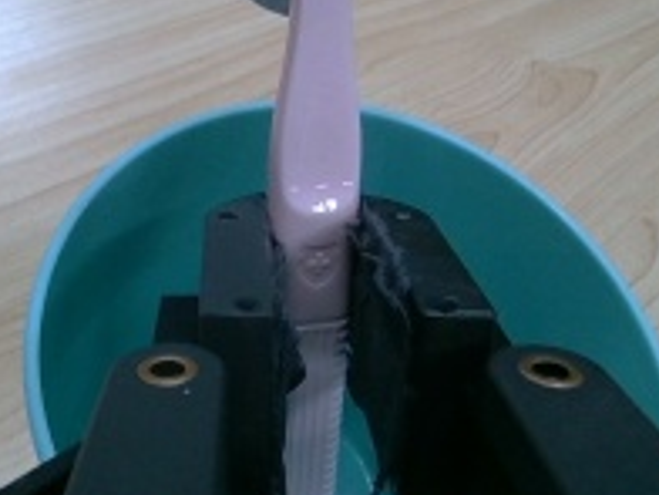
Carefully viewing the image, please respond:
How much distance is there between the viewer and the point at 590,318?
4.73 inches

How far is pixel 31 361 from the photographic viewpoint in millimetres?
70

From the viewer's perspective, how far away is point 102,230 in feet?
0.300

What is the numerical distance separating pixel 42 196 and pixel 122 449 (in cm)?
17.2

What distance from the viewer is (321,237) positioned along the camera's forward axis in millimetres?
94

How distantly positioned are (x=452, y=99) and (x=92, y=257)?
22.0cm

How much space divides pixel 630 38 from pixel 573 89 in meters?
0.055

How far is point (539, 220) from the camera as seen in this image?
12.4 centimetres

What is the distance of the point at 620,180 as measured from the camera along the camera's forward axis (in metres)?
0.289

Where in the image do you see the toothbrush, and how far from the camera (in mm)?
(311, 133), 93 mm

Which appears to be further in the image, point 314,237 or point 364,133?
point 364,133

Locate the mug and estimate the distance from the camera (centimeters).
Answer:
[99, 284], 10.0 centimeters

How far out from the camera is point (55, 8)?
26.2 centimetres

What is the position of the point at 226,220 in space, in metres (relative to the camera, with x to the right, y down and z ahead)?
(-0.014, -0.003, 0.094)

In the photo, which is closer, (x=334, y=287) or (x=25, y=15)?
(x=334, y=287)

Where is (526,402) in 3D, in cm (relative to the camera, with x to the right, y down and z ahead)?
(1.8, 1.5, 7.1)

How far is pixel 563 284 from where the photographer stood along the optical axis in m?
0.124

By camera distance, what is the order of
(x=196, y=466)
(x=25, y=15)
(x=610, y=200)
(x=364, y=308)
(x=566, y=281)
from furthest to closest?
(x=610, y=200) > (x=25, y=15) > (x=566, y=281) > (x=364, y=308) > (x=196, y=466)

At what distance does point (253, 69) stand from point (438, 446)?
0.212 meters
